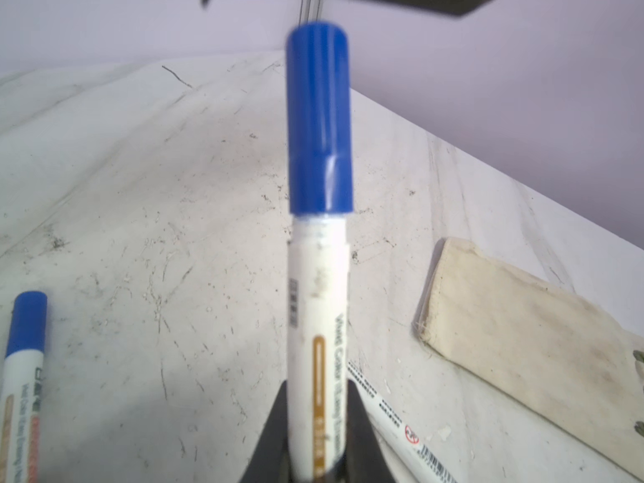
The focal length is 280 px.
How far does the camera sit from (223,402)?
15.4 cm

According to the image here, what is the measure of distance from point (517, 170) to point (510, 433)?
43.2 cm

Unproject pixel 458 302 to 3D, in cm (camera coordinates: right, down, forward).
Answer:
(11.2, 4.6, 23.2)

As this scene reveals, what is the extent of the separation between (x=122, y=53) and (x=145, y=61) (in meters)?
0.028

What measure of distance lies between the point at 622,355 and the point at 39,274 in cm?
42.9

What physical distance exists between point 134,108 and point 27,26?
0.432ft

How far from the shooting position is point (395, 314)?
0.715 ft

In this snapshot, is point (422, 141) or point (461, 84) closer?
point (422, 141)

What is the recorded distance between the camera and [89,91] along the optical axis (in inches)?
12.39

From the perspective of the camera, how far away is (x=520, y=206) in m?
0.376

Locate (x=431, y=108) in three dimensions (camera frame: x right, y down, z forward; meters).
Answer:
(0.201, -0.230, 0.518)

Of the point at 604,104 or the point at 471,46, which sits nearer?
the point at 604,104

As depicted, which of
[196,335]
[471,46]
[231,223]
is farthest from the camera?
[471,46]

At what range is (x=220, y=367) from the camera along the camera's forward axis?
0.543 feet

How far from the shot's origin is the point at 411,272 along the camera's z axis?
0.251m

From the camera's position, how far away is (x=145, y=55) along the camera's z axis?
0.398 metres

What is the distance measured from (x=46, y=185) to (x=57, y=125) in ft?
0.286

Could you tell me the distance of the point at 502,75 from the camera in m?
0.438

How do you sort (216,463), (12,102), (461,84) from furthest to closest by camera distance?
(461,84), (12,102), (216,463)

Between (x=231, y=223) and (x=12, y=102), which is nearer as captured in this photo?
(x=231, y=223)

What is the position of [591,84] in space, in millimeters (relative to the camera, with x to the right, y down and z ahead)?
(372, -204, 387)

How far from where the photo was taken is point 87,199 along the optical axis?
0.220 metres

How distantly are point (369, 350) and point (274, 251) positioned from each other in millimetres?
101
